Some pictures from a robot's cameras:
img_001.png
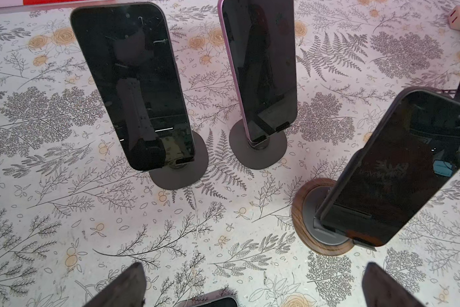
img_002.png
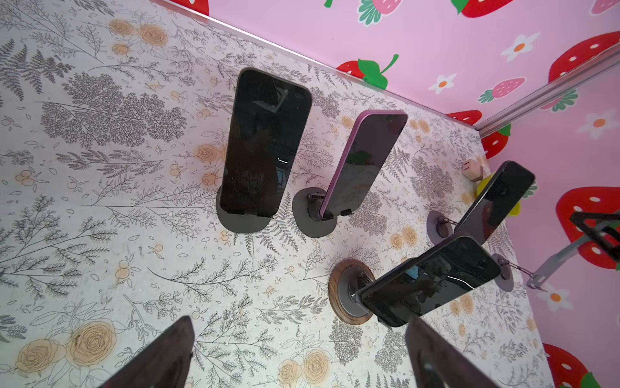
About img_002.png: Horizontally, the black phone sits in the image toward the right.
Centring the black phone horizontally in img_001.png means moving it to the left.
